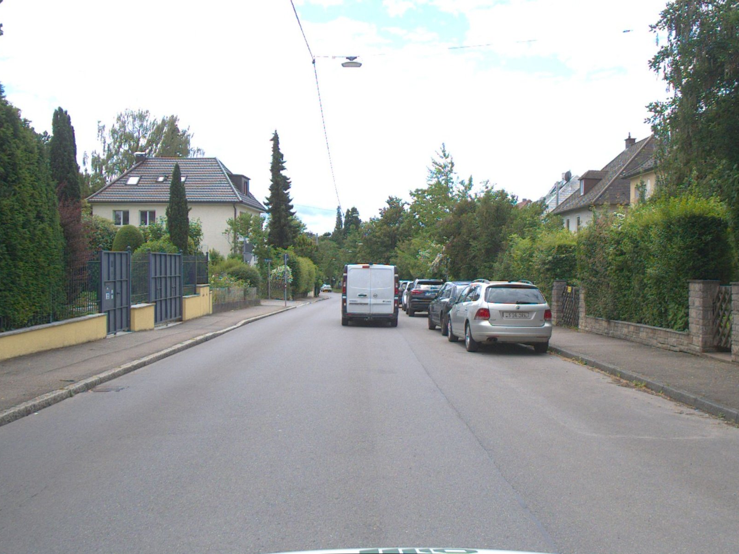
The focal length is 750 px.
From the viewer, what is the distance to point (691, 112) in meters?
11.7

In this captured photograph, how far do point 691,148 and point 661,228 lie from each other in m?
2.04

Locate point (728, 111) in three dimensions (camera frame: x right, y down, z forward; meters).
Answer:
(5.93, -2.60, 12.23)

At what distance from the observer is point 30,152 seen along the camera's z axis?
44.6 ft

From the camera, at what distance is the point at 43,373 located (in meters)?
11.4

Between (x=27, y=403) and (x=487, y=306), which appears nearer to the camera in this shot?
(x=27, y=403)

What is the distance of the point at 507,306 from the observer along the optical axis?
49.8 ft

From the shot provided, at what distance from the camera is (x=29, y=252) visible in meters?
13.1

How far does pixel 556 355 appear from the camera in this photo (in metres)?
15.1

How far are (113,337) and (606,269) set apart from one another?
1179cm

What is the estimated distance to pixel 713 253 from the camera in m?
13.6

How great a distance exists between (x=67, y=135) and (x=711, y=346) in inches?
532

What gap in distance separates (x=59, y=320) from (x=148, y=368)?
287 cm

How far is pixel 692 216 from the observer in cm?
1357

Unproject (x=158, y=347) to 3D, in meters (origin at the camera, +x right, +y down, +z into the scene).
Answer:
(-4.47, 1.42, 15.87)

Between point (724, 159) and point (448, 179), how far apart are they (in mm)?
42874

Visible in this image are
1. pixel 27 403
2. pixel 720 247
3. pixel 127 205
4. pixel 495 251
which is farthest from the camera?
pixel 127 205

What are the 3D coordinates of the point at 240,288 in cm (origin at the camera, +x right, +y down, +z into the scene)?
(-662, 57, 3831)

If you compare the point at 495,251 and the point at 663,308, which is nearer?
the point at 663,308

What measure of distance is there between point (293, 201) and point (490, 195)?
47748 millimetres

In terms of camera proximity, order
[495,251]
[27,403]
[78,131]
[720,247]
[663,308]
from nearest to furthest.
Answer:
[27,403] < [720,247] < [663,308] < [78,131] < [495,251]

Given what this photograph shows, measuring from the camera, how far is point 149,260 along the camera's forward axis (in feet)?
68.4

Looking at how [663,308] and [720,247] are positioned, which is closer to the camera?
[720,247]
